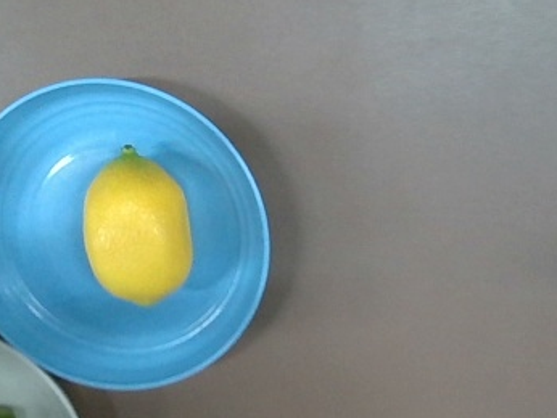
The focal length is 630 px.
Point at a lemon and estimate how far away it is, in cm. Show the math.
Location: (136, 227)
Edge pixels: (138, 155), (138, 304)
Size in pixels = 304 - 155 = 149 px
True size ≈ 8.6 cm
Distance from the camera = focal length · true size / size in pixels = 630 · 8.6 / 149 = 36.4 cm
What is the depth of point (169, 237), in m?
0.35
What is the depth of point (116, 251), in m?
0.34
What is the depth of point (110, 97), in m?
0.37
